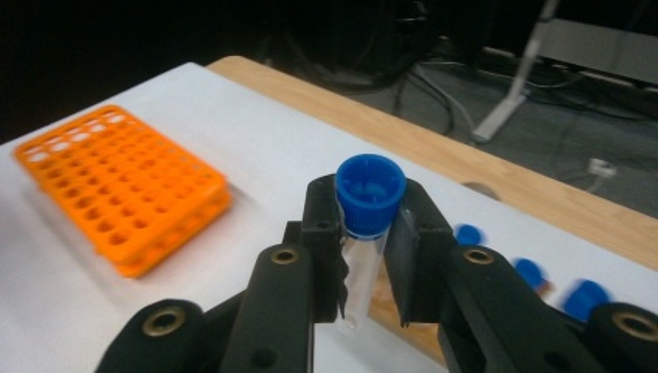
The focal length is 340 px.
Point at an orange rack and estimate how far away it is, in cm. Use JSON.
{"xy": [117, 187], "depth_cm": 33.4}
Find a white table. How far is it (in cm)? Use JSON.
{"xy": [256, 146], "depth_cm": 44.9}
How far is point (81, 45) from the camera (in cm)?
97.2
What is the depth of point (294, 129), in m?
0.47
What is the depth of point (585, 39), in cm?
128.8
